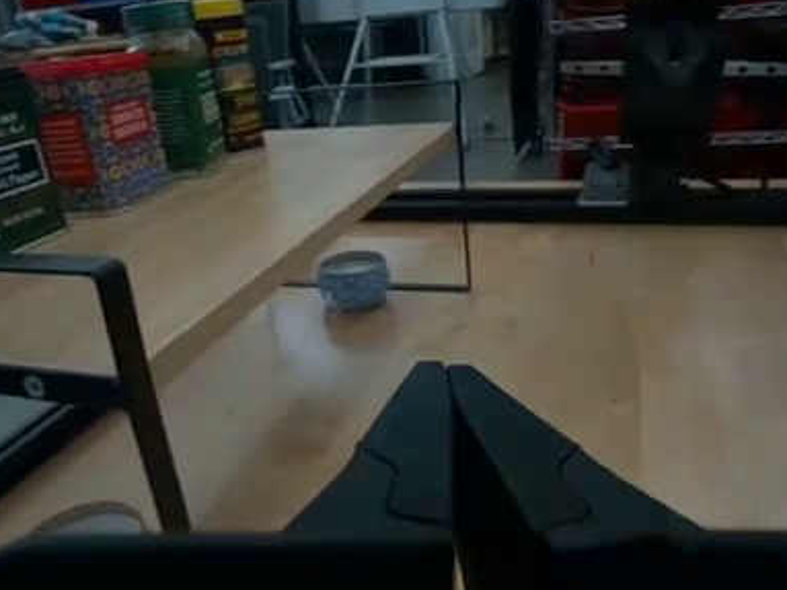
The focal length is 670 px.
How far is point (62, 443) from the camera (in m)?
0.43
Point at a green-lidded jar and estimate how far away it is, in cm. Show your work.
Pixel: (161, 21)
Opposite edges: (153, 3), (209, 170)
Size in the image = sqrt((209 - 153)^2 + (170 - 3)^2) = 176 px
Real size: about 10.5 cm
Depth = focal length * real size / size in the image = 670 * 10.5 / 176 = 40.0 cm
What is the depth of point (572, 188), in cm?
79.6
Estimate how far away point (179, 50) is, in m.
0.41
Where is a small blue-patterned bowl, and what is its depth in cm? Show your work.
Pixel: (352, 272)
Opposite edges: (319, 281), (389, 281)
Size in the image = 389 - 319 = 70 px
Real size: about 6.0 cm
Depth = focal length * real size / size in the image = 670 * 6.0 / 70 = 57.4 cm
